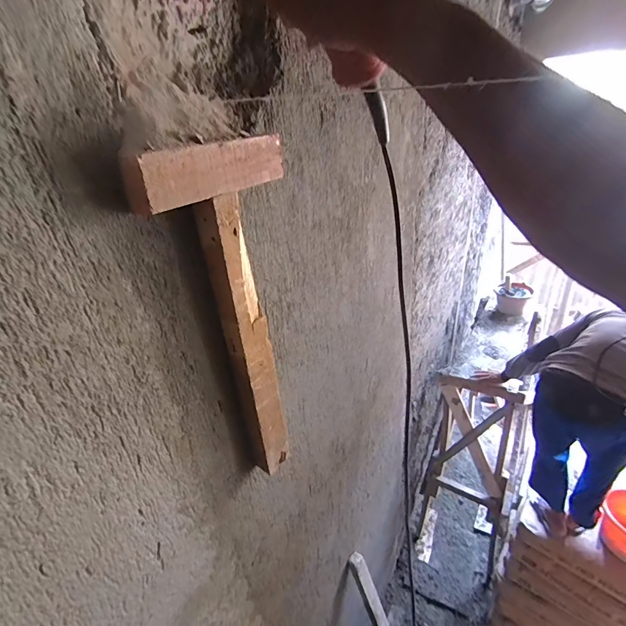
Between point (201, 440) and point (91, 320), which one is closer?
point (91, 320)

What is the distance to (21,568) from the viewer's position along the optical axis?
1.188 ft

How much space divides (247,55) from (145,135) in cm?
24.1

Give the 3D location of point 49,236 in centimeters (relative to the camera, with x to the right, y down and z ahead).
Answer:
(-23.7, -6.9, 32.2)

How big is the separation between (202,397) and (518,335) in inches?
86.33

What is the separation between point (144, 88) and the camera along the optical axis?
382 mm

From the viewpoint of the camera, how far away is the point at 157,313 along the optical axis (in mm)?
433

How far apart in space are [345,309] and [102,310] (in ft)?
1.95

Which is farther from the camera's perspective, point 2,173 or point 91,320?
point 91,320

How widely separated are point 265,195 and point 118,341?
0.30 meters

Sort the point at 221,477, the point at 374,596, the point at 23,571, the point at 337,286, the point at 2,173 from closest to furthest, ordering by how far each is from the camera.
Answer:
the point at 2,173 → the point at 23,571 → the point at 221,477 → the point at 337,286 → the point at 374,596

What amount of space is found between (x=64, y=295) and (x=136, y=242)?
90 mm

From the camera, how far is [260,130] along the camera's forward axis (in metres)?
0.51

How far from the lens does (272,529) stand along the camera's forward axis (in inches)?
31.16

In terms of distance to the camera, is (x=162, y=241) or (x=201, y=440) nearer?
(x=162, y=241)

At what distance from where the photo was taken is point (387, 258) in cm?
105.2

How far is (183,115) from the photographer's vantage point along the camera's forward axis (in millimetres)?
405

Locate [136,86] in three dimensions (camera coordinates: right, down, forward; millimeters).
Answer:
(-186, -239, 377)

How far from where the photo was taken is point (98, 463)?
0.41 meters

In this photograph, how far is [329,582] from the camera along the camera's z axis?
1209mm

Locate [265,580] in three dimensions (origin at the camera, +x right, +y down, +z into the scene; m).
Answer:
(-0.107, 0.610, 0.814)

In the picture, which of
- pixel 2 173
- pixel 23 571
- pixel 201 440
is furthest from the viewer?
pixel 201 440

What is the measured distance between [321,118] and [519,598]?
94.19 inches
